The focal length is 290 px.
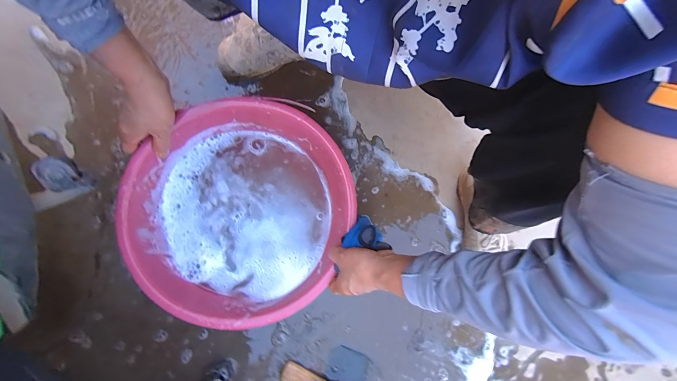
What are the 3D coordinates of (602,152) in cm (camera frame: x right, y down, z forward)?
(15.3, -2.2, 16.8)

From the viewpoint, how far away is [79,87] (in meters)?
0.548

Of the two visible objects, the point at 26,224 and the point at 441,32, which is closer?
the point at 441,32

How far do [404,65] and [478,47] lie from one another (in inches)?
2.89

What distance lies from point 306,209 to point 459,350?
0.438 meters

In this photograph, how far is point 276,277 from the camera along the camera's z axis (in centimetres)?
48.5

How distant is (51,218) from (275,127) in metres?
0.439

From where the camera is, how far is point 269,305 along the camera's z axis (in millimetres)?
467

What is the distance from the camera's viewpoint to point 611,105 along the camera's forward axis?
0.161 meters

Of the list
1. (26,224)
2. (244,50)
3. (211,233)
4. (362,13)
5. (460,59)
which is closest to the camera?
(460,59)

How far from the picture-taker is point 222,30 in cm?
59.8

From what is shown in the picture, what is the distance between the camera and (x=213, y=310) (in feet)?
1.463

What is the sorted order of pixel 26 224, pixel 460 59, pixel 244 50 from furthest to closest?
pixel 244 50, pixel 26 224, pixel 460 59

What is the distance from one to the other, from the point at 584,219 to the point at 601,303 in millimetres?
55

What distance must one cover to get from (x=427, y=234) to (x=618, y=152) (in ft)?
1.552

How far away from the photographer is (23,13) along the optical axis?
0.606 m

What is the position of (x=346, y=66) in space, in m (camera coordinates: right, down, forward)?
(0.008, -0.118, 0.276)

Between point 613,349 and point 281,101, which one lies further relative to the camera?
point 281,101

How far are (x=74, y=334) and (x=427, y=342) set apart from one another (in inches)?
25.77

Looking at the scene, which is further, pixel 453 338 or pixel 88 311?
pixel 453 338

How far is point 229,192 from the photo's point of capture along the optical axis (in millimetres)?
501

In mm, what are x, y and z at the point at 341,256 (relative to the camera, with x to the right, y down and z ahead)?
(4, 93, 411)

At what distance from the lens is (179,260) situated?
477mm
